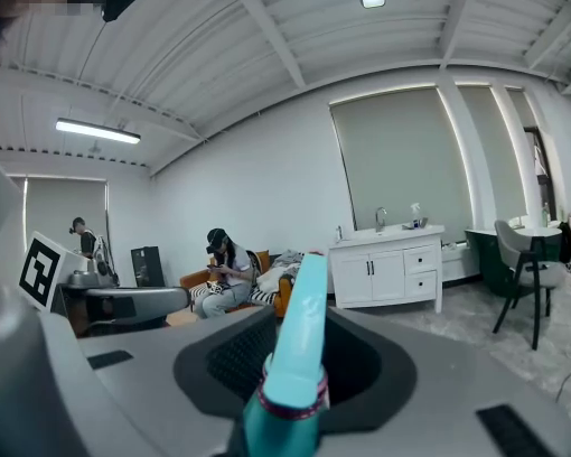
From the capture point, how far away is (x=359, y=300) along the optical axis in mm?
1436

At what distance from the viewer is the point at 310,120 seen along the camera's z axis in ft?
6.538

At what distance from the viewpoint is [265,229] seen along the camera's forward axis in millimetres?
2363

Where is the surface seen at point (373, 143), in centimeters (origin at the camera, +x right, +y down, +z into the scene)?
(111.0, -107.3, 184.7)

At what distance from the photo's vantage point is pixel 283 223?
88.21 inches

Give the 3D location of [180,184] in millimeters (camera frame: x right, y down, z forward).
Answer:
(-2168, -898, 3139)

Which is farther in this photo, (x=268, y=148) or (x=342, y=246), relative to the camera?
(x=268, y=148)

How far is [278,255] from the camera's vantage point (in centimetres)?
228.0

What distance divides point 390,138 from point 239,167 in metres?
2.180

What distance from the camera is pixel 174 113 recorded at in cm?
202.3

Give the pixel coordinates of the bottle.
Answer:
[290, 409]

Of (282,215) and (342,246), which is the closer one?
(342,246)

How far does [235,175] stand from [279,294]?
1890 millimetres

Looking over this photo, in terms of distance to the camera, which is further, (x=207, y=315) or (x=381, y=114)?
(x=381, y=114)

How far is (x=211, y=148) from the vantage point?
2.732 m

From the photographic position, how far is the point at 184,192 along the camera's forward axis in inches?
121.79

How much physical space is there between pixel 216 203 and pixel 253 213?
0.783 metres

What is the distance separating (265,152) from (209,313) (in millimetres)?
2089
